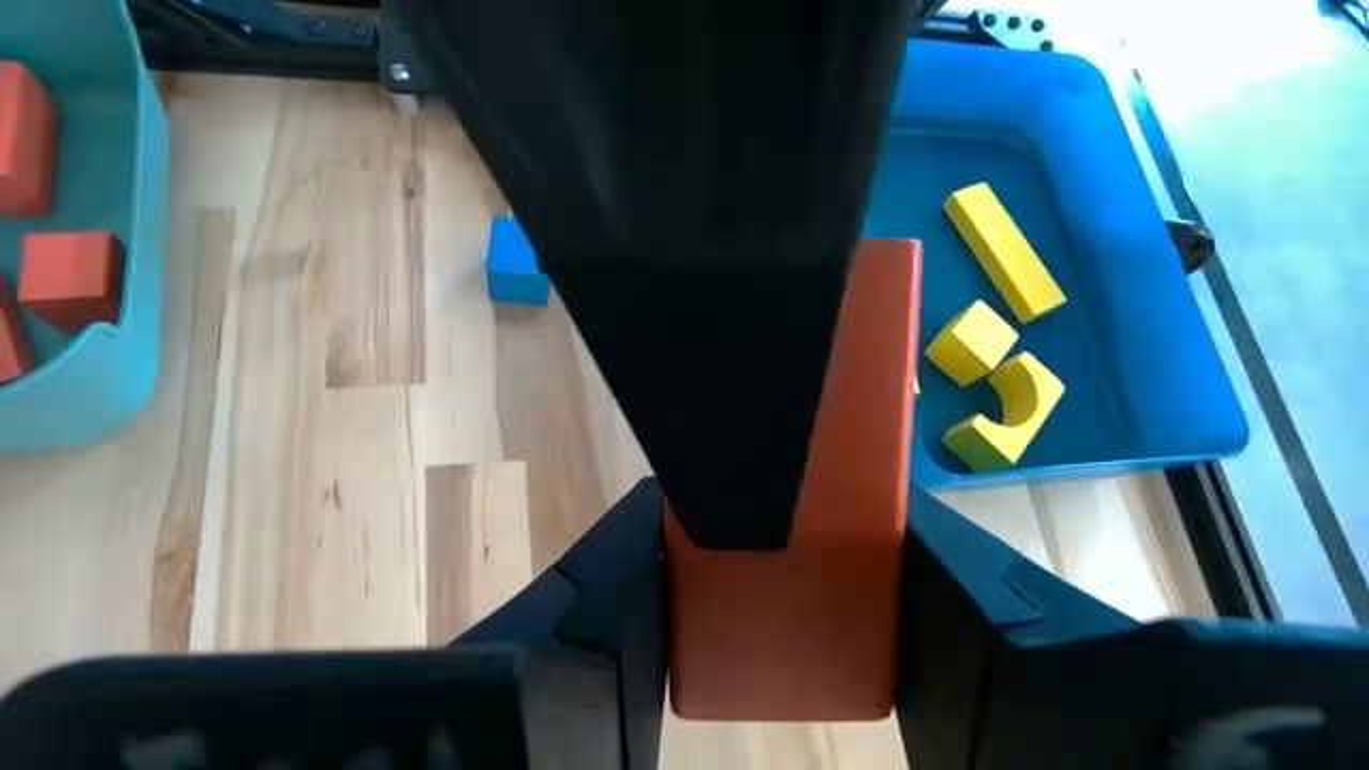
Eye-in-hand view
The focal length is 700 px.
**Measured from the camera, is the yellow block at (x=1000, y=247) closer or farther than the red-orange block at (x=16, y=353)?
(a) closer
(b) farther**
(b)

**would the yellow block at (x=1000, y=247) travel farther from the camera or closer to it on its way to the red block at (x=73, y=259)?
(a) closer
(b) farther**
(a)

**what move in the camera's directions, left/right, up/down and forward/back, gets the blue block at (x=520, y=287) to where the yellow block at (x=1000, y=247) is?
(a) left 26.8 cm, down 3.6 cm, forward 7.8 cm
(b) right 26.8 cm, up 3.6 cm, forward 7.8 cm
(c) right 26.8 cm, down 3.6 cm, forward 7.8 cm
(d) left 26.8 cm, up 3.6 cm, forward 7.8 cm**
(b)

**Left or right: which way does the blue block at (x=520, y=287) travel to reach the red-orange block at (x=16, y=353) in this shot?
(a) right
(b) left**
(b)

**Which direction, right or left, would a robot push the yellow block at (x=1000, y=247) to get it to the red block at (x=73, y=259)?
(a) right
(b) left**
(b)

